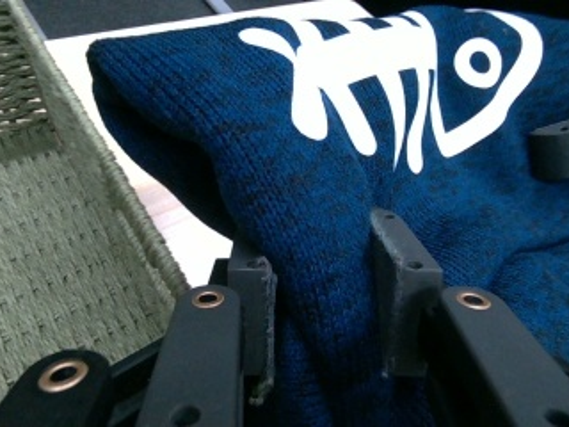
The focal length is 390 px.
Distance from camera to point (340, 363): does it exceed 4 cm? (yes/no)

Yes

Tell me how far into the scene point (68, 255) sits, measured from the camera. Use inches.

About 10.6 in

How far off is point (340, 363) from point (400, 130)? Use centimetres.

About 7.2 cm

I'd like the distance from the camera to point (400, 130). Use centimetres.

About 11.9 cm

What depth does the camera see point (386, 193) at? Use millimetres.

About 112 mm

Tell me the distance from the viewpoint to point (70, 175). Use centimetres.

About 30.2 cm

